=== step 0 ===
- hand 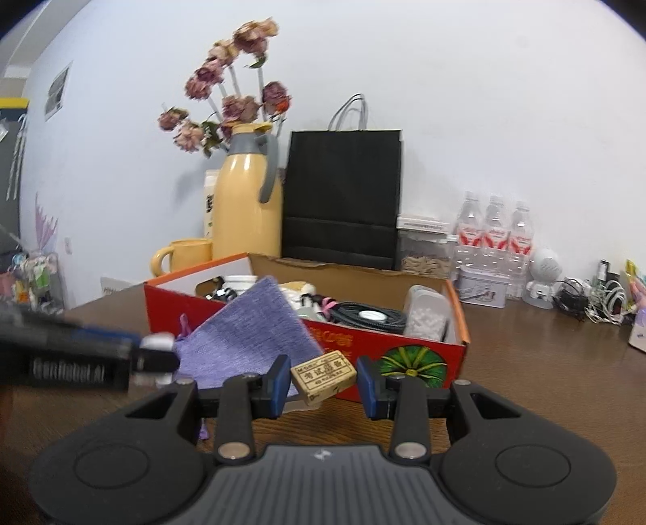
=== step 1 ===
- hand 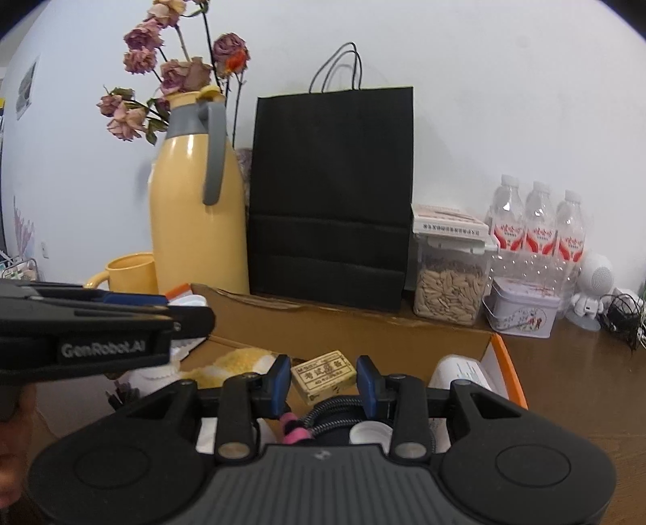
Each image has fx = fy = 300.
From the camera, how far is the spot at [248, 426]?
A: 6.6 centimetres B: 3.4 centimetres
A
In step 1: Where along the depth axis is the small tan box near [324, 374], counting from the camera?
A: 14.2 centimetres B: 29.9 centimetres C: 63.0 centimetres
A
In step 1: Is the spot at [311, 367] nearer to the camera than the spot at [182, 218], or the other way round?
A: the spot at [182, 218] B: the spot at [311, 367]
B
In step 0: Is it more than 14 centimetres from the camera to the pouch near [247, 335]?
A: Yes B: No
A
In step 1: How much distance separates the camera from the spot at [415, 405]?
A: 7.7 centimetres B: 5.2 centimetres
A
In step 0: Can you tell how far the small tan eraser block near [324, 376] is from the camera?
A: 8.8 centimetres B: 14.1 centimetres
B
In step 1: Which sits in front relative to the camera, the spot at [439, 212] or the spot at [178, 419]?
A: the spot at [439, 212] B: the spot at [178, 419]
B
